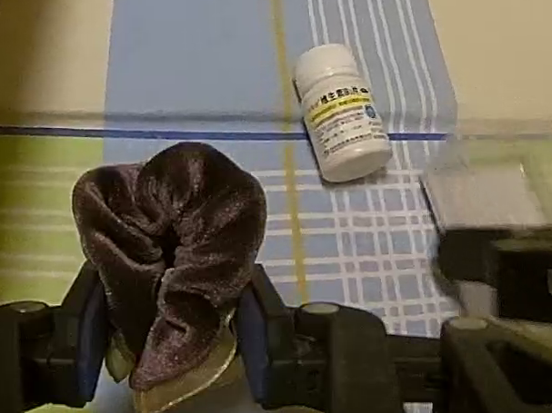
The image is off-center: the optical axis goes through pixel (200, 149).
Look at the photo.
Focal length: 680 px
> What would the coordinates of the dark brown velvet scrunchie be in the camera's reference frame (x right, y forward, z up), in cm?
(-0.1, 12.8, -2.4)
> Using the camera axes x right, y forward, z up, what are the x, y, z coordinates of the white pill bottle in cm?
(5.8, 23.5, -0.1)
